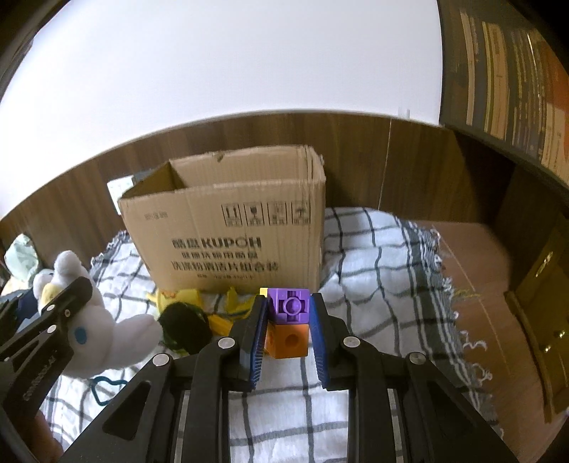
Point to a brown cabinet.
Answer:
[533,306]

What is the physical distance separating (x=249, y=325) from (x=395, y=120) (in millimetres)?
386

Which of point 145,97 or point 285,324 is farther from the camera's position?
point 145,97

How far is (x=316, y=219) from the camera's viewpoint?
8.11 inches

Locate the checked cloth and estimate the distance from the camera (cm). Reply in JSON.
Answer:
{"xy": [384, 256], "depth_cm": 31.2}

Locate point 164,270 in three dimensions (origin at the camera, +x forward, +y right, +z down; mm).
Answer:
(257, -161, 34)

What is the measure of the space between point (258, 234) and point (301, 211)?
0.163 ft

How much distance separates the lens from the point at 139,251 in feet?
0.787

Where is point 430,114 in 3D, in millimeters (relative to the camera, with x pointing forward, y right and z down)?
(317, 292, -265)

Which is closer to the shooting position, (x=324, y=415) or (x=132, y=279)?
(x=324, y=415)

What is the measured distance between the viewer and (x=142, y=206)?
19.7 cm

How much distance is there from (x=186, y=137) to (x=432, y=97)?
48.5 cm

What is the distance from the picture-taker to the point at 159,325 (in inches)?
5.28

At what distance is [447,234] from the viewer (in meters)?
0.384

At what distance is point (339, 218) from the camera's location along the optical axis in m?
0.393

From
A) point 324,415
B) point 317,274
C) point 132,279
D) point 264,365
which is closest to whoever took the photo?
point 324,415

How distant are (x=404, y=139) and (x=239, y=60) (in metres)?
0.327

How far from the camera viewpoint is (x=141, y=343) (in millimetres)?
118

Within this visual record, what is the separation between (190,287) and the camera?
0.901 feet
